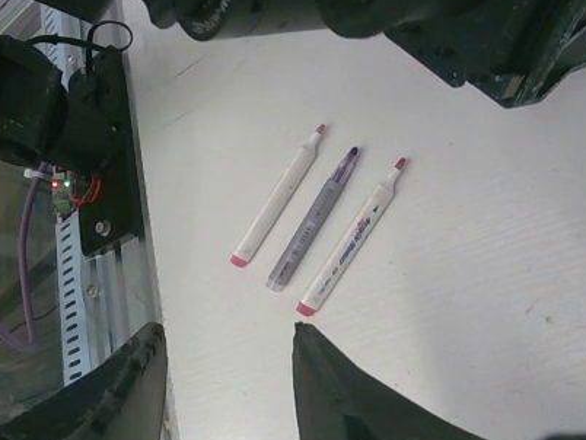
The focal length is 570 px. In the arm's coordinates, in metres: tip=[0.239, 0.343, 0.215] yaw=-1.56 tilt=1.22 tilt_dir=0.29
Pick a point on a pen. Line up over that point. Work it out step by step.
Pen: pixel (336, 184)
Where the gripper would land: (450, 374)
Error right in the image: about -0.058 m
Error up in the image: about 0.119 m
Image right, in the arm's axes = (cos(yaw), sin(yaw)) = (cos(-1.56), sin(-1.56)) = (0.011, -1.000)
Image up, in the arm's axes = (-sin(yaw), cos(yaw)) = (1.000, 0.011)
Move = error right * image right + error up * image up = -0.058 * (0.011, -1.000) + 0.119 * (1.000, 0.011) = (0.118, 0.059) m
New position = tip + move = (0.239, 0.343) + (0.118, 0.059) = (0.357, 0.402) m
Length of the move = sqrt(0.118^2 + 0.059^2) = 0.132 m
Lined up to begin with (within 0.02 m)? 0.132 >= 0.02, so no
